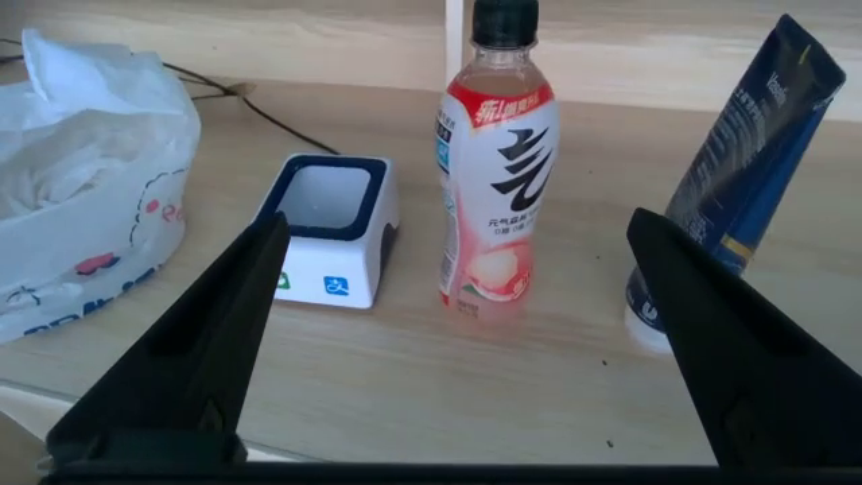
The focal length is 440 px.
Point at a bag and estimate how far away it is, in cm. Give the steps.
Pixel: (100, 121)
Edges: (100, 45), (100, 307)
Size in the image = 307 - 45 = 262 px
Real size ~ 21.0 cm
Depth = focal length * real size / size in the image = 440 * 21.0 / 262 = 35.3 cm
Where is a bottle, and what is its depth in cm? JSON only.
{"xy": [499, 115], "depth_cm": 20.2}
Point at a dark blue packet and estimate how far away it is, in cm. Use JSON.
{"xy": [722, 206], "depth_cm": 20.8}
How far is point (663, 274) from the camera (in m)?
0.105
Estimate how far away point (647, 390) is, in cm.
27.3
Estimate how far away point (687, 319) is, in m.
0.095
